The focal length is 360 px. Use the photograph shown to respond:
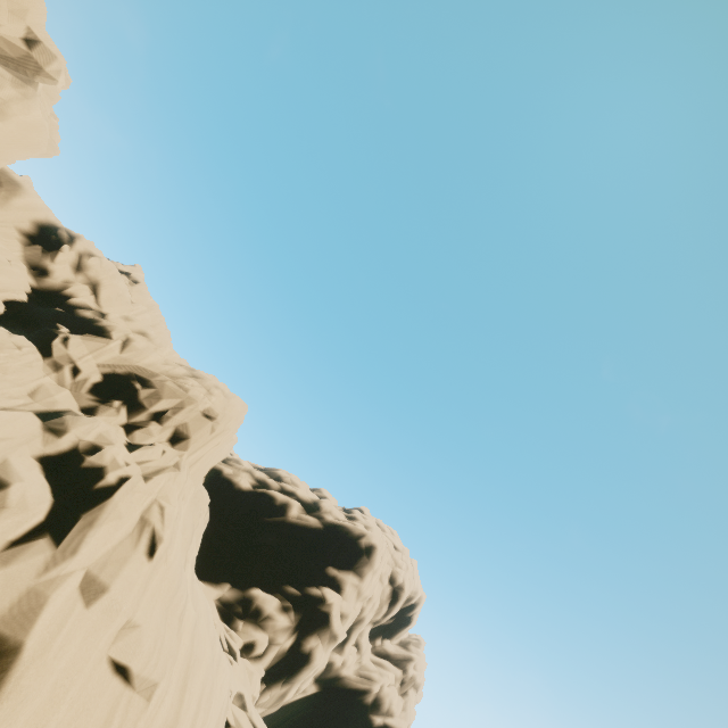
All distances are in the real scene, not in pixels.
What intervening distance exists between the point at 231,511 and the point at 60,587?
805 inches

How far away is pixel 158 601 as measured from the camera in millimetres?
10523

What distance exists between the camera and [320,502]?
31.8m

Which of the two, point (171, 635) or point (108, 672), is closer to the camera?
point (108, 672)

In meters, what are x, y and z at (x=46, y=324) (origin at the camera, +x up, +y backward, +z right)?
(2.08, -19.33, -16.88)

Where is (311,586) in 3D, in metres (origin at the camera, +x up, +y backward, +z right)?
(-15.93, -26.08, -3.79)

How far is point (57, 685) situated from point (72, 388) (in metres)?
12.5

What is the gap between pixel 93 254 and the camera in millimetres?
26062

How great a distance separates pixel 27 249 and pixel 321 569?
29.1 m

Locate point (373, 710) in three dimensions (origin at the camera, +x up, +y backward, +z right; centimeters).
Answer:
(-2804, -2947, 78)

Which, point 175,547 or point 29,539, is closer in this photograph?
point 29,539

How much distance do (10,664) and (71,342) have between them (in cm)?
1488

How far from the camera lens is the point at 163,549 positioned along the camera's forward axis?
11227 mm

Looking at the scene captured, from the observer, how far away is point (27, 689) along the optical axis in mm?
6887

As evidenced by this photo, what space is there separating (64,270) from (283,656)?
1128 inches

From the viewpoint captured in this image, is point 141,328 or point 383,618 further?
point 383,618

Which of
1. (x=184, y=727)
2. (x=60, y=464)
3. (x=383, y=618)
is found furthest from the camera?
(x=383, y=618)

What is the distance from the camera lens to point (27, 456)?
11180 millimetres

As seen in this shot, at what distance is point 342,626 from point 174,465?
758 inches

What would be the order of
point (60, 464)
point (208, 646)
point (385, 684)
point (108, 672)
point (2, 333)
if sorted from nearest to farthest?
point (108, 672) → point (60, 464) → point (208, 646) → point (2, 333) → point (385, 684)

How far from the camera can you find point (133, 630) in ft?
30.9

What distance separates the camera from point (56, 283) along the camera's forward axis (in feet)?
74.6

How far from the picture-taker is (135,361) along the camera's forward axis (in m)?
20.5
